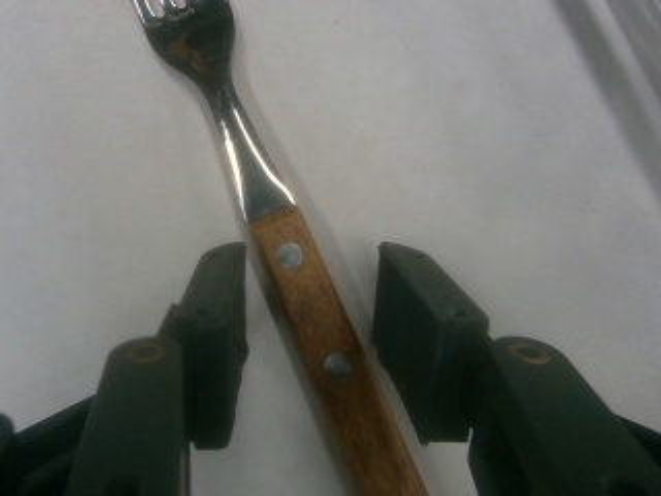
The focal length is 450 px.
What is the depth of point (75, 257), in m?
0.12
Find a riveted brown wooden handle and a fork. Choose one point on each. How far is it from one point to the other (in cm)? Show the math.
Riveted brown wooden handle: at (356, 412), depth: about 9.9 cm
Fork: at (191, 27), depth: about 11.8 cm
Offset across the image: about 10.2 cm
Depth offset = 11.8 - 9.9 = 1.9 cm
Total distance = sqrt(offset across the image^2 + depth offset^2) = sqrt(10.2^2 + 1.9^2) = 10.4 cm
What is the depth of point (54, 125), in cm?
12.1
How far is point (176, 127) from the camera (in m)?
0.12
